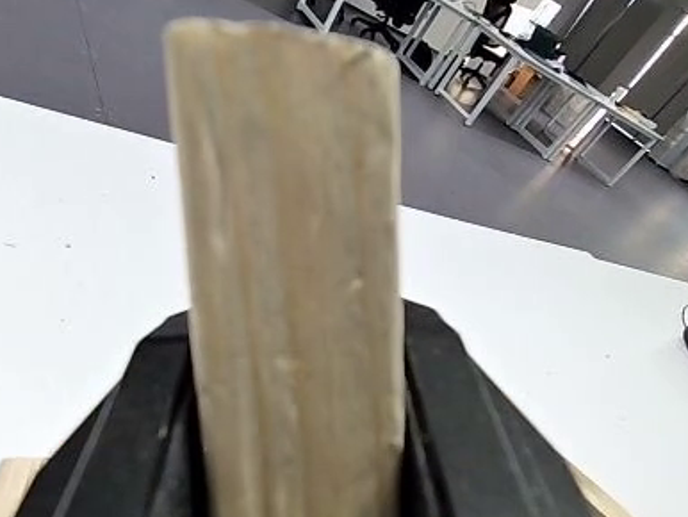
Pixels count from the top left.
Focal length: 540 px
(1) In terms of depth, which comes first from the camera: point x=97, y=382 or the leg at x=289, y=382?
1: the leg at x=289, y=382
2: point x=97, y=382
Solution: 1: the leg at x=289, y=382
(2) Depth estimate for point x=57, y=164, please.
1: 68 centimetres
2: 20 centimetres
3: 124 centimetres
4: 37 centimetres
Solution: 4: 37 centimetres
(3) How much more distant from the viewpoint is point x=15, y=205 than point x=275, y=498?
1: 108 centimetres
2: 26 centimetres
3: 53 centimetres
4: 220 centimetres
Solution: 2: 26 centimetres
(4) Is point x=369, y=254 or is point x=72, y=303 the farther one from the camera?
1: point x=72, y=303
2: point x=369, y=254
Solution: 1: point x=72, y=303
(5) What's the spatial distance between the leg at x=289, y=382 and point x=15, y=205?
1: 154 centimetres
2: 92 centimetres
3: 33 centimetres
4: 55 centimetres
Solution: 3: 33 centimetres
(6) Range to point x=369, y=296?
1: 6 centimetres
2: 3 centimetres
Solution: 1: 6 centimetres
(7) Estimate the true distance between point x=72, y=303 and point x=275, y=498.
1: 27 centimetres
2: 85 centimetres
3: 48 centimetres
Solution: 1: 27 centimetres
